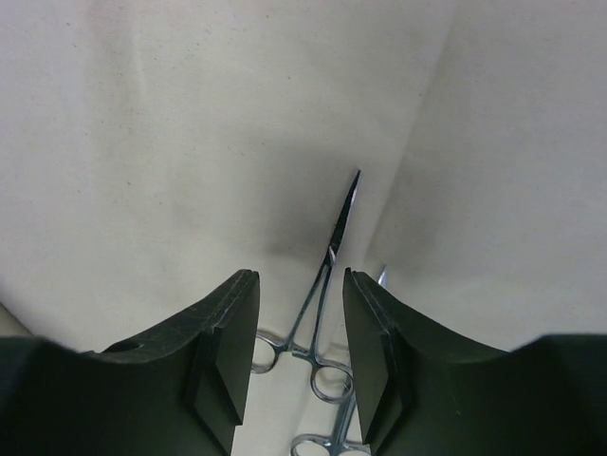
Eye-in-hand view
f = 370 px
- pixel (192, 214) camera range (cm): 16.4
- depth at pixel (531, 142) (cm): 13.6
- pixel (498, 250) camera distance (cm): 15.7
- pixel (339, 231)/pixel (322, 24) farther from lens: pixel (339, 231)
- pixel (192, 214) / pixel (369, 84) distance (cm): 9.1
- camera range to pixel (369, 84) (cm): 13.2
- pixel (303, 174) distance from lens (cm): 15.0
